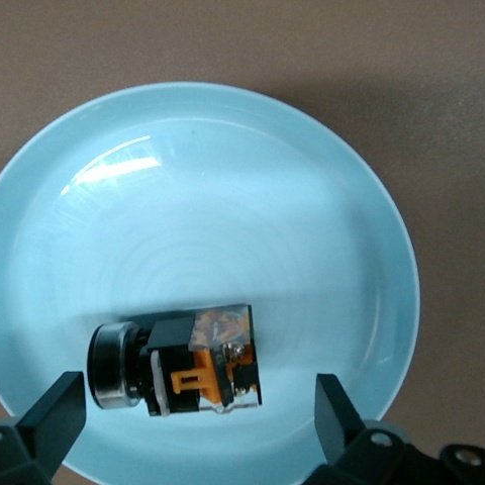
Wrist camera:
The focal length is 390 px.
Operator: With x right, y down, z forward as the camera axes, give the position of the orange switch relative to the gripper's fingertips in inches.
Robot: (-0.3, -0.8, -0.9)
